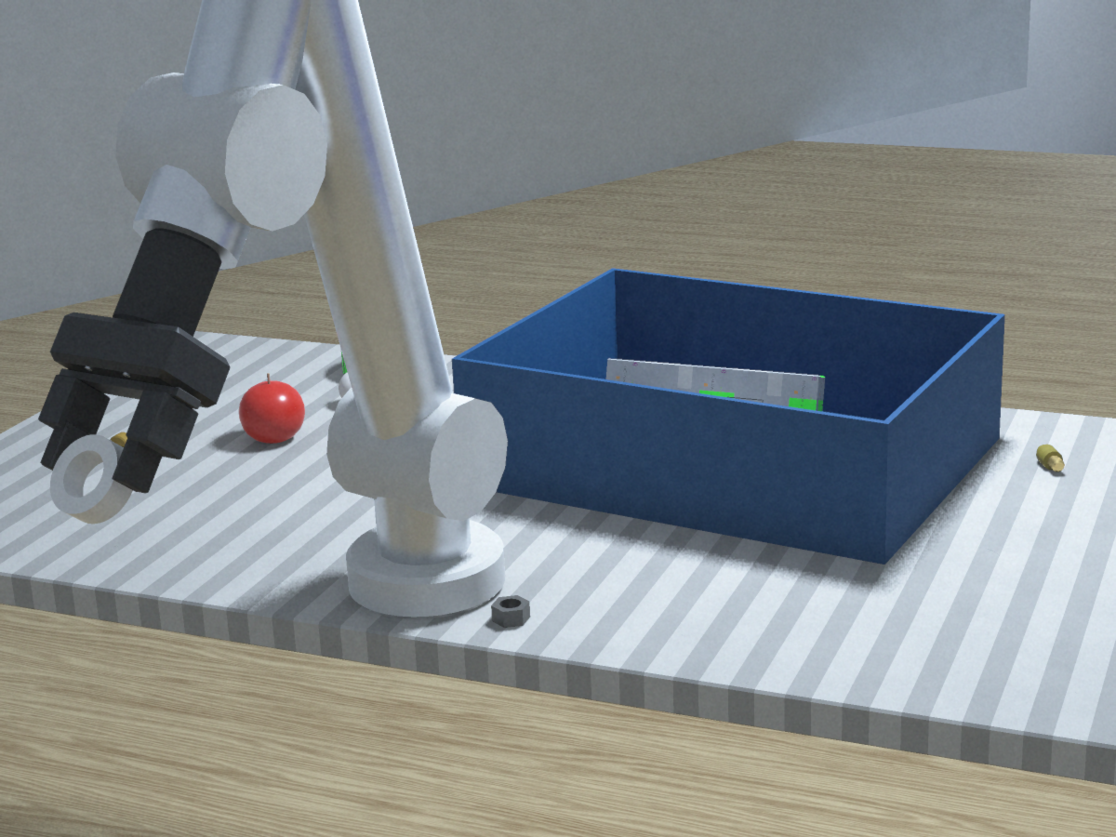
Tell me how far it is between the plug @ column 1050, row 458 and the nut @ column 511, row 611. In m, please. No need to be exact. 0.5
Tell me how far it is between the spot at column 903, row 484 and the spot at column 195, row 613. In m, please. No need to be exact. 0.6
Tell me how far it is between the spot at column 294, row 526 and the spot at column 332, row 447. In m, please. No need to be exact. 0.2
Tell me how far it is between the spot at column 879, row 478 and the spot at column 887, row 397. In m, please. No need to be exact. 0.3
Of the plug @ column 1050, row 458 and the nut @ column 511, row 611, which sits deeper in the scene? plug
From where the camera stands, is the spot at column 887, row 397 or the spot at column 332, row 447 closer? spot at column 332, row 447
